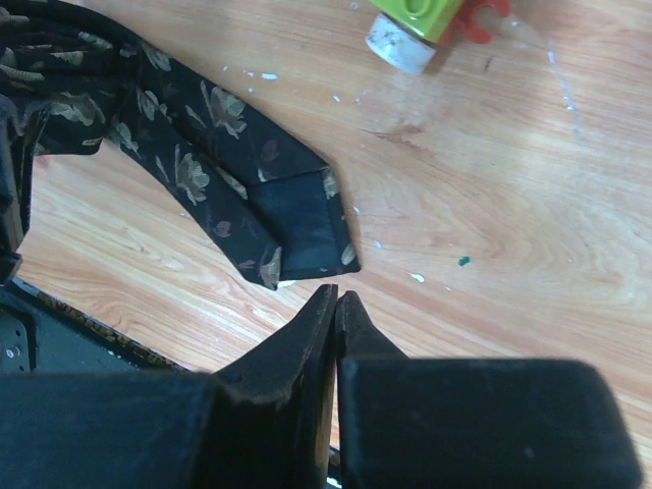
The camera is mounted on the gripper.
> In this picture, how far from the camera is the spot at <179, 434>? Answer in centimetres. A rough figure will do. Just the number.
3
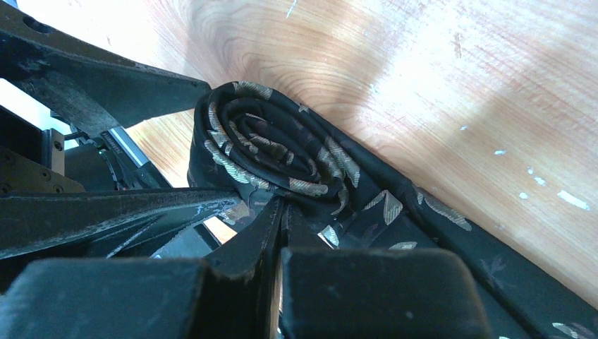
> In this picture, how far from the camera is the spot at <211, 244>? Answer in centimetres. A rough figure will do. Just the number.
29
